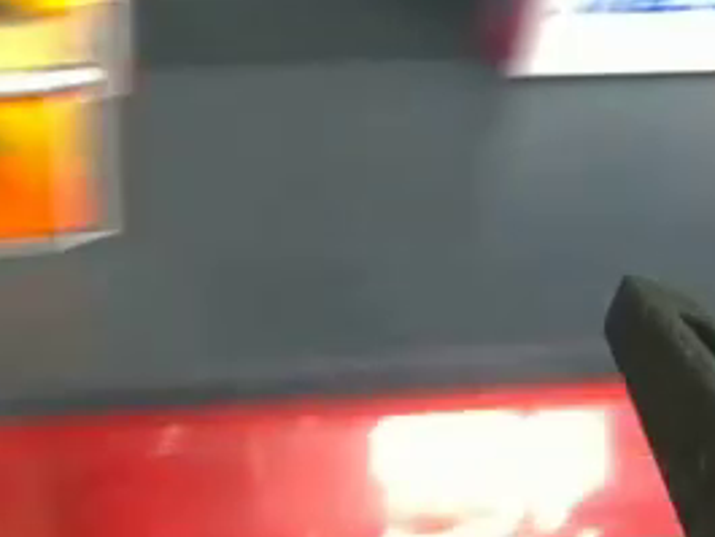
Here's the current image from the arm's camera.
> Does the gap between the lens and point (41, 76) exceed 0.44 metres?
no
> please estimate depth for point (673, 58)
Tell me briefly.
From the viewpoint of this photo, point (673, 58) is 0.333 metres away.
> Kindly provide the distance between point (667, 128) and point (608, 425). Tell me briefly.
distance from point (667, 128) to point (608, 425) is roughly 0.132 metres
